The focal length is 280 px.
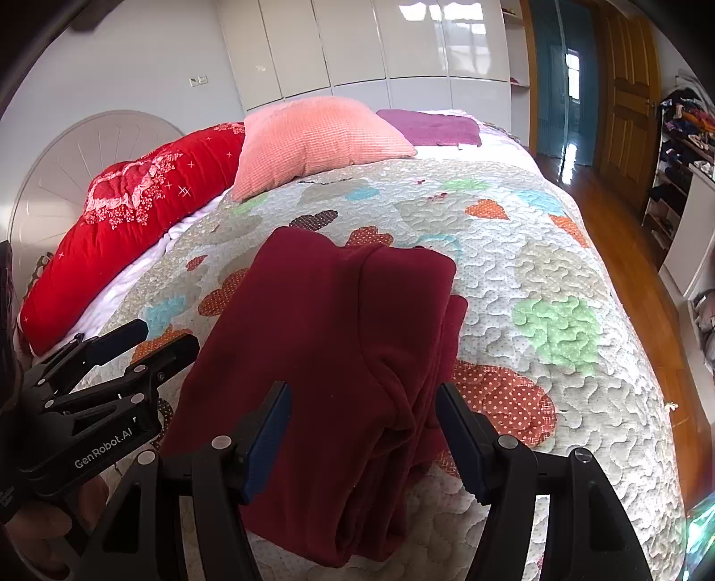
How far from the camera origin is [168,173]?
502 mm

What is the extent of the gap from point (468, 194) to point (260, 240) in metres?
0.331

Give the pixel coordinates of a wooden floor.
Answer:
[599, 196]

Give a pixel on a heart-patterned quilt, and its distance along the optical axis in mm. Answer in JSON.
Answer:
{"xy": [536, 277], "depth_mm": 243}

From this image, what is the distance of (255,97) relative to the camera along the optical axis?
1.639 meters

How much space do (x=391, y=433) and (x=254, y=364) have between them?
0.337 ft

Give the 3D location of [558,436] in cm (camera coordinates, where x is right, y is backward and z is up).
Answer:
(13.9, -14.2, -8.4)

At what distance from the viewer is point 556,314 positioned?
0.211 meters

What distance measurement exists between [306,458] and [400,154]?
597 mm

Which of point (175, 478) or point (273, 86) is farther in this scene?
point (273, 86)

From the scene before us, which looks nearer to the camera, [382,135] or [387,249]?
[387,249]

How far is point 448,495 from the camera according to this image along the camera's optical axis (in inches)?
5.47

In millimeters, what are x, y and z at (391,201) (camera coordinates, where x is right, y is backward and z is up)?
(51, -401, 178)

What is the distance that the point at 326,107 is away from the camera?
0.500m

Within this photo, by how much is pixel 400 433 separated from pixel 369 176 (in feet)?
1.606

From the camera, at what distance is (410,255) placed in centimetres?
21.0

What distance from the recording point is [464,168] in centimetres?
47.1

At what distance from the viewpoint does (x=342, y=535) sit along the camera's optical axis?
0.108 metres

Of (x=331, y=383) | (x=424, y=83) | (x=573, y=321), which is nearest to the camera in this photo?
(x=331, y=383)
